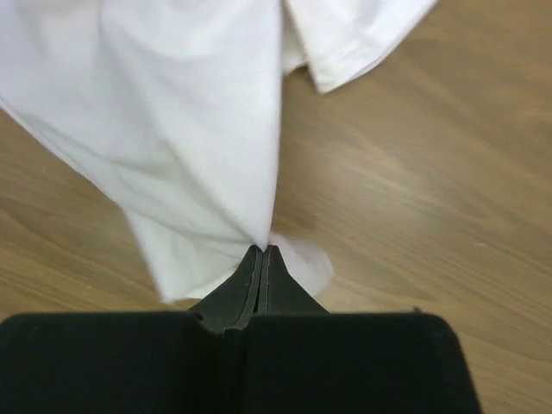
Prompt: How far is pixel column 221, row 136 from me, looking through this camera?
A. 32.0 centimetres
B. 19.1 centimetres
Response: B.

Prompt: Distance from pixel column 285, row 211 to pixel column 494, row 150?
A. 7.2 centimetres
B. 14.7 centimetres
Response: B.

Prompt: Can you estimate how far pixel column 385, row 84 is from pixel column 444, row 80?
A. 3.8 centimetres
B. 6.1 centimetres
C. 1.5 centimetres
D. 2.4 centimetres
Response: A.

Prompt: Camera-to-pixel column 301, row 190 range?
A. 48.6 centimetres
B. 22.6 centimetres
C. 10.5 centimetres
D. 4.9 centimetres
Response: B.

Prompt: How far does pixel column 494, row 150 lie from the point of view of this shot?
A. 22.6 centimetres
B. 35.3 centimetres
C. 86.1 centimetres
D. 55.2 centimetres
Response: A.

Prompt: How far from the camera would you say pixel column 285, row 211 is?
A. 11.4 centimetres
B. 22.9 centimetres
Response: B.

